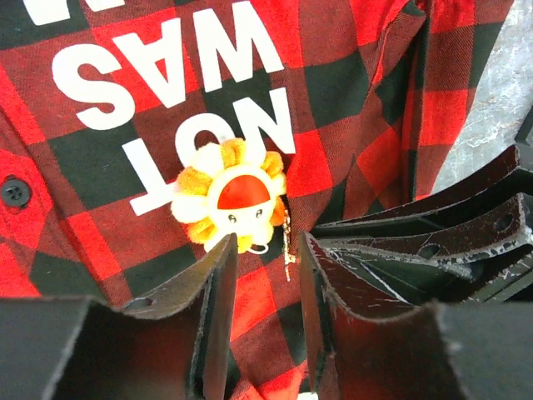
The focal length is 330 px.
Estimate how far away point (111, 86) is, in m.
0.151
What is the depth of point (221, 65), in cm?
16.9
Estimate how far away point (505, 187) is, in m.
0.143
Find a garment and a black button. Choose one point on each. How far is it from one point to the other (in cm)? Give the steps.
Garment: pixel (360, 87), depth ≈ 21.1 cm
Black button: pixel (15, 189), depth ≈ 14.5 cm
Offset in the image plane ≈ 18.6 cm
Depth offset = 21.1 − 14.5 = 6.6 cm
Total distance = √(offset in the image plane² + depth offset²) = √(18.6² + 6.6²) = 19.7 cm
